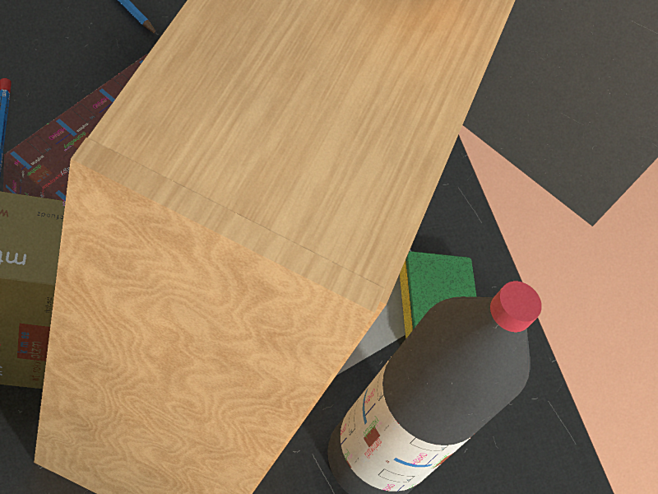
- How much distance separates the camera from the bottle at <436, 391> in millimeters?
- Depth: 723 mm.
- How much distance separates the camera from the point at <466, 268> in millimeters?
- Depth: 1035 mm.
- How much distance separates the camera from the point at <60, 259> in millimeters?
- Depth: 564 mm.
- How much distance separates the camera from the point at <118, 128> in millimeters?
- Depth: 501 mm.
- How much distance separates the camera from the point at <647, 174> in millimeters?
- Depth: 2490 mm.
